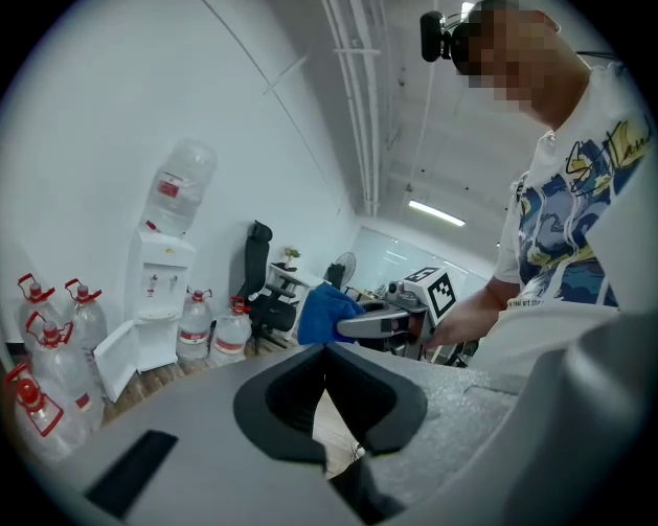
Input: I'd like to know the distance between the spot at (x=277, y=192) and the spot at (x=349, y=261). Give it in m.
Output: The distance is about 2.237 m.
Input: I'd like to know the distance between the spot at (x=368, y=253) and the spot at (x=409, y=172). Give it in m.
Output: The distance is about 2.340 m.
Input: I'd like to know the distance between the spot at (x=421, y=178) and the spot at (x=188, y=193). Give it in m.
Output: The distance is about 4.048 m.
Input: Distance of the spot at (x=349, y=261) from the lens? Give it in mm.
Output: Roughly 3390 mm.
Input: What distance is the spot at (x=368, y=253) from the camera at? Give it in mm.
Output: 4394 mm from the camera.
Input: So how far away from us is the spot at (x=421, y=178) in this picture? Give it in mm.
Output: Its depth is about 3045 mm.
